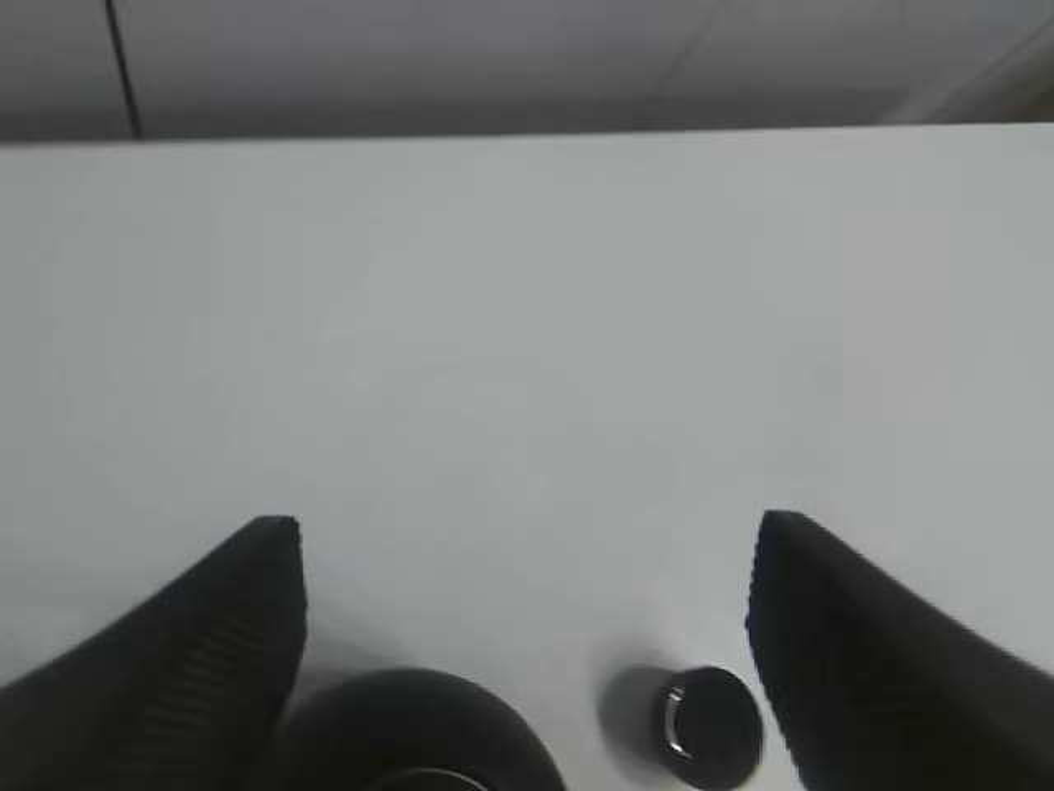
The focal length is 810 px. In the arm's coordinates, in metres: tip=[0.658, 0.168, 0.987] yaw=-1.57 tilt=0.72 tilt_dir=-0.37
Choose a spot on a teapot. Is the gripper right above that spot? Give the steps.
Teapot: at (414, 732)
Going straight down, the gripper lands at: (324, 596)
Error right in the image ~ 0.025 m
Error up in the image ~ -0.045 m
Image right, in the arm's axes = (cos(yaw), sin(yaw)) = (cos(-1.57), sin(-1.57)) = (0.001, -1.000)
Image up, in the arm's axes = (-sin(yaw), cos(yaw)) = (1.000, 0.001)
Move = error right * image right + error up * image up = 0.025 * (0.001, -1.000) + (-0.045) * (1.000, 0.001) = (-0.045, -0.025) m
Goal = tip + move = (0.658, 0.168) + (-0.045, -0.025) = (0.613, 0.143) m
Distance to move = sqrt((-0.045)**2 + (-0.025)**2) = 0.051 m
Lined up (within 0.02 m)? 0.051 >= 0.02, so no
